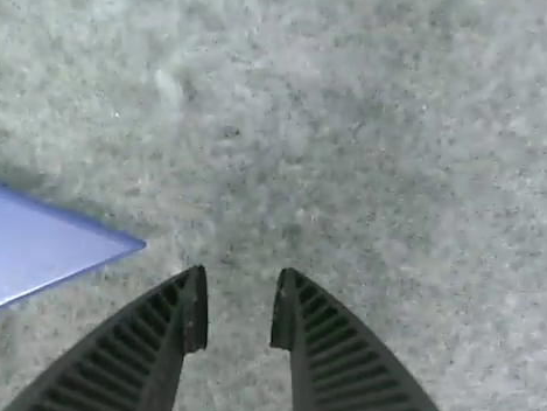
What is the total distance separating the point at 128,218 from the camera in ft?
0.487

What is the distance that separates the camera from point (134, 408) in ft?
0.283

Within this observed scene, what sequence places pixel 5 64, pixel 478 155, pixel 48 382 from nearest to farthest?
pixel 48 382 → pixel 5 64 → pixel 478 155

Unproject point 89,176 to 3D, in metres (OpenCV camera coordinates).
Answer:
(-0.052, -0.008, 0.147)

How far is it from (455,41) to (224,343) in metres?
0.113

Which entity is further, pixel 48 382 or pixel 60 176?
pixel 60 176

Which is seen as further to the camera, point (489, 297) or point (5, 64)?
point (489, 297)

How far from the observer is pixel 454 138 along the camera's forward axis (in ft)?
0.542

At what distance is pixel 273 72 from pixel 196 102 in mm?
24

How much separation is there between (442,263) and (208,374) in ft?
0.252

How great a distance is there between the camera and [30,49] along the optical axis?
0.145 meters

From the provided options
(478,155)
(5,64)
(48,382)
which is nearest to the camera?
(48,382)

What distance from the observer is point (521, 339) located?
170mm

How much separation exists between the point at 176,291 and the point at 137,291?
36 mm

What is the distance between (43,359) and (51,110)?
0.070 metres

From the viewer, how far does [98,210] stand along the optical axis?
147 millimetres

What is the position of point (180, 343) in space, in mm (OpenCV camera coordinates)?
(-20, 29, 112)

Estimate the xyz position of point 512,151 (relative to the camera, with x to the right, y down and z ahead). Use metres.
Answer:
(0.073, -0.017, 0.169)

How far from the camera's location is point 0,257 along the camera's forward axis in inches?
5.30

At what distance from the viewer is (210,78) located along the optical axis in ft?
0.497

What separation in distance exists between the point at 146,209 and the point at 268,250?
1.47 inches

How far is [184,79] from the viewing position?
15.0 centimetres

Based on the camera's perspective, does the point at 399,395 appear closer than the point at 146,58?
Yes
